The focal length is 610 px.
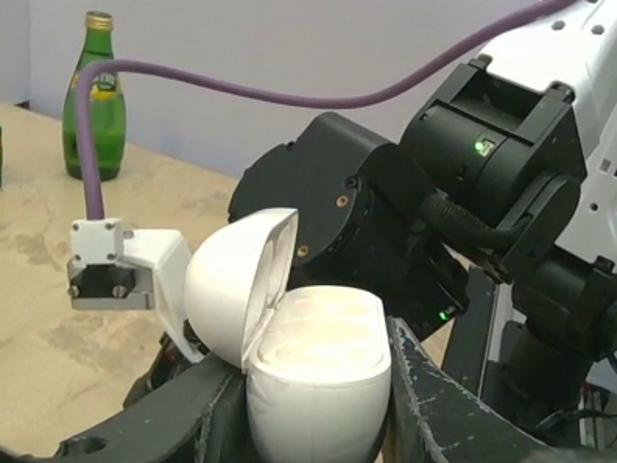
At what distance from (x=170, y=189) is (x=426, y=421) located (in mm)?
698

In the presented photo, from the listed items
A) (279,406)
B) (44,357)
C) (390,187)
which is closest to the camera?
(279,406)

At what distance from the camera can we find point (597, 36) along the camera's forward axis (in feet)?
0.879

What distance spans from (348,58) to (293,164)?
0.560m

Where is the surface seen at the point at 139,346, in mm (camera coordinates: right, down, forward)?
(-131, 90, 487)

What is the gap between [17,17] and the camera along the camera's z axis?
2.908 ft

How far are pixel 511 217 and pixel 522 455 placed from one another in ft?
0.661

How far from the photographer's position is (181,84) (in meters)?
0.852

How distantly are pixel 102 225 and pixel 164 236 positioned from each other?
0.125ft

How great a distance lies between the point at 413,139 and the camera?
0.289 meters

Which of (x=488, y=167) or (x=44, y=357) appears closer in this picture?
(x=488, y=167)

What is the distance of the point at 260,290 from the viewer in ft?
0.354

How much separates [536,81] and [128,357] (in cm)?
35.7

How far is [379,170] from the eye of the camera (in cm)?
21.8

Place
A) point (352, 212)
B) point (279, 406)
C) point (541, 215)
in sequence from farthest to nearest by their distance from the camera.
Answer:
point (541, 215) → point (352, 212) → point (279, 406)

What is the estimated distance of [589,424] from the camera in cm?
48.0

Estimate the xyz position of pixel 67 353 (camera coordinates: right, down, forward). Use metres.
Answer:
(-0.178, 0.090, 0.466)

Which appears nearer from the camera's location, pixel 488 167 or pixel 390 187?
pixel 390 187

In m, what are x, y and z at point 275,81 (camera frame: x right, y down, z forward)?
(-0.043, -0.195, 0.799)

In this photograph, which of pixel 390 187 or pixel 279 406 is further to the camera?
pixel 390 187

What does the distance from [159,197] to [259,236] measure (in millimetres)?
637

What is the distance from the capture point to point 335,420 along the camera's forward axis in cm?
9.2

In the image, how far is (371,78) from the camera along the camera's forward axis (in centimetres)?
75.0
